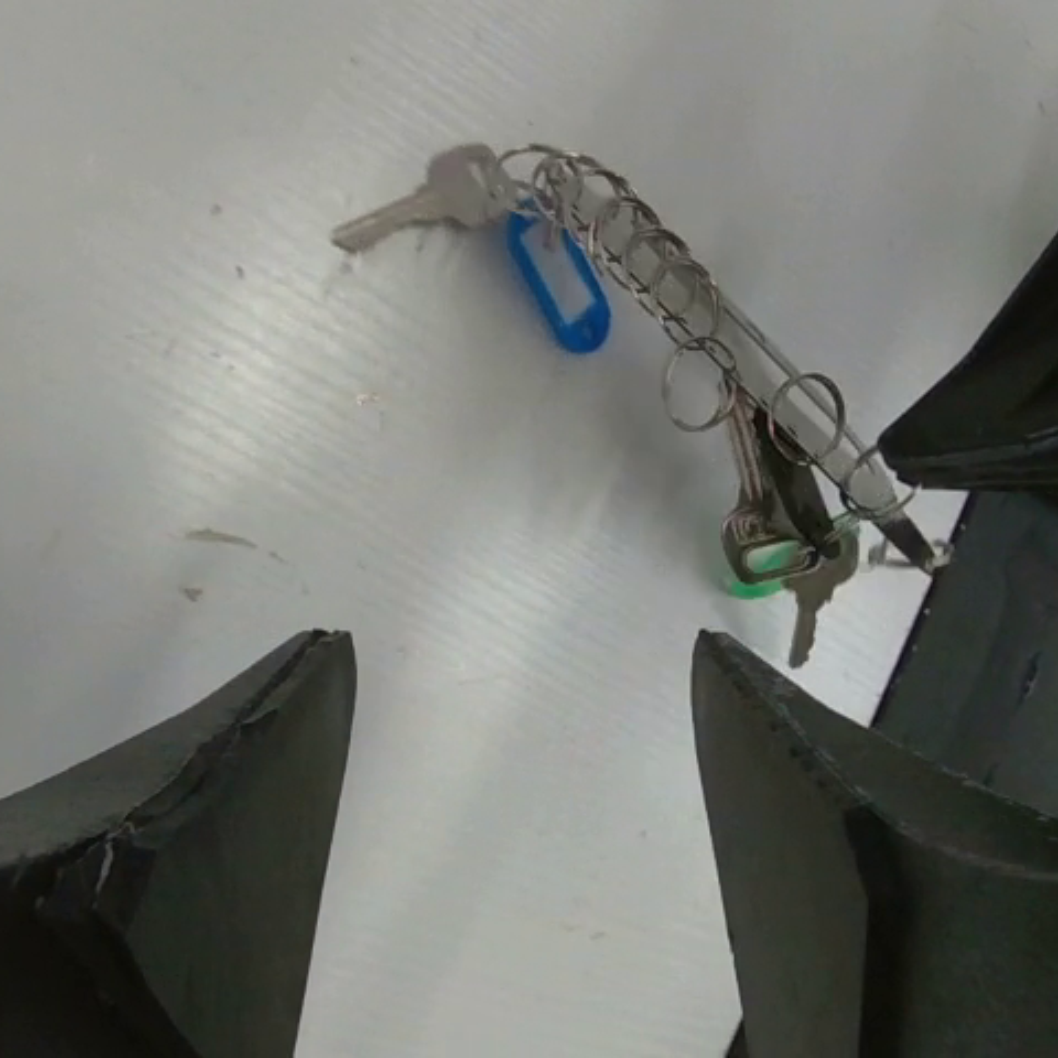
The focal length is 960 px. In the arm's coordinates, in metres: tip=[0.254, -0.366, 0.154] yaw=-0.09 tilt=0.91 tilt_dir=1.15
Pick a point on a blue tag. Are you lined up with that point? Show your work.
Blue tag: pixel (576, 329)
Where the gripper would land if lowered straight down: (343, 589)
Gap right in the image ≈ 0.068 m
Gap up in the image ≈ 0.077 m
Image right, in the arm's axes = (cos(yaw), sin(yaw)) = (cos(-0.09), sin(-0.09)) = (0.996, -0.090)
Image up, in the arm's axes = (-sin(yaw), cos(yaw)) = (0.090, 0.996)
Move = gap right * image right + gap up * image up = 0.068 * (0.996, -0.090) + 0.077 * (0.090, 0.996) = (0.075, 0.071) m
Goal = tip + move = (0.254, -0.366) + (0.075, 0.071) = (0.329, -0.295) m
Distance to move = sqrt(0.075^2 + 0.071^2) = 0.103 m
Lined up (within 0.02 m)? 0.103 >= 0.02, so no
